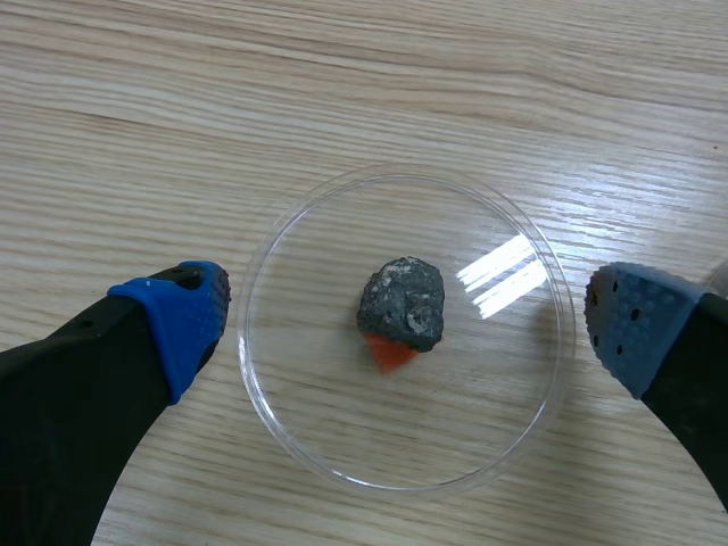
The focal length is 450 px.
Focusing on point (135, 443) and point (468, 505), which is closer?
point (135, 443)

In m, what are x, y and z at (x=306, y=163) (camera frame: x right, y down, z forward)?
(-0.021, -0.040, 0.152)

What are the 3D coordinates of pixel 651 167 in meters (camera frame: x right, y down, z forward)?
(0.096, -0.038, 0.150)

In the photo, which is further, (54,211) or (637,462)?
(54,211)

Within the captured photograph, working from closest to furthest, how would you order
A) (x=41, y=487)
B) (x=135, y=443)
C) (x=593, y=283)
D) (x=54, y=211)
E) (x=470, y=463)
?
1. (x=41, y=487)
2. (x=135, y=443)
3. (x=593, y=283)
4. (x=470, y=463)
5. (x=54, y=211)

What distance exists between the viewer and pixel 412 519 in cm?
12.6

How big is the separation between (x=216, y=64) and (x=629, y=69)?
0.489ft

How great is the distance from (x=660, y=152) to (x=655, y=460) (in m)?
0.100

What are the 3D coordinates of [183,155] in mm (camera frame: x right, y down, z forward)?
(-64, -44, 154)

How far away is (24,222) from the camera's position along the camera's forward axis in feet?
0.490

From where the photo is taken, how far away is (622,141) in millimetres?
152

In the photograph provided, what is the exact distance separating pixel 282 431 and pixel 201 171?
9.0 cm

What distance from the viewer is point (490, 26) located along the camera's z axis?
0.164 meters

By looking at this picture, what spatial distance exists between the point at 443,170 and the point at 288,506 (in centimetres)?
11.5

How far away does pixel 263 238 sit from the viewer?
0.146 m

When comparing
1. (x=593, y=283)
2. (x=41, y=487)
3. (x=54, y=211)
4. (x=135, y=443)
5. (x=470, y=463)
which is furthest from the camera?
(x=54, y=211)

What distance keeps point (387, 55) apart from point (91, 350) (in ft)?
0.459

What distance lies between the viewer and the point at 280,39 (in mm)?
164

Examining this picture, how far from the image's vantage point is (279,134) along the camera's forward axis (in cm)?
15.5

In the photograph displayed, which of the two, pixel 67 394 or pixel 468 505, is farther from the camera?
pixel 468 505

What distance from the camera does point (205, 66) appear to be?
6.40 inches

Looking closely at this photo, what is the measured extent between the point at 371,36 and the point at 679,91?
11.1cm

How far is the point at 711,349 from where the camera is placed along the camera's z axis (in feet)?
0.246
